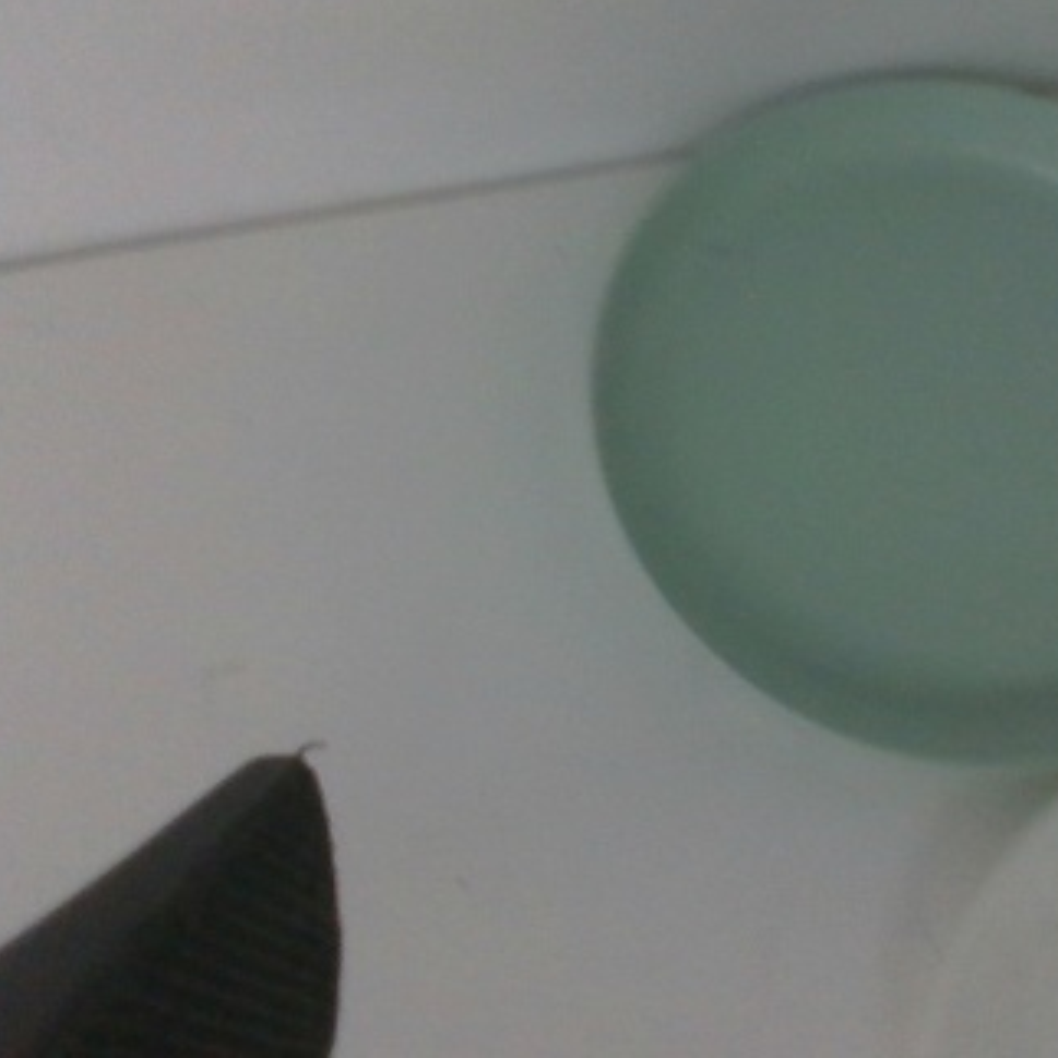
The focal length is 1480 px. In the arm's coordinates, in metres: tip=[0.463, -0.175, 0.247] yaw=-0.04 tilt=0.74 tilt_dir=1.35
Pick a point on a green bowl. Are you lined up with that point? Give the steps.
Green bowl: pixel (951, 411)
Going straight down, the gripper lands at: (607, 975)
Error right in the picture ≈ 0.097 m
Error up in the picture ≈ 0.148 m
Picture right, in the arm's axes = (cos(yaw), sin(yaw)) = (cos(-0.04), sin(-0.04)) = (0.999, -0.040)
Picture up, in the arm's axes = (-sin(yaw), cos(yaw)) = (0.040, 0.999)
Move = error right × picture right + error up × picture up = 0.097 × (0.999, -0.040) + 0.148 × (0.040, 0.999) = (0.103, 0.144) m
New position = tip + move = (0.463, -0.175) + (0.103, 0.144) = (0.566, -0.031) m
Length of the move = √(0.103² + 0.144²) = 0.177 m
Lined up (within 0.02 m)? 0.177 ≥ 0.02, so no
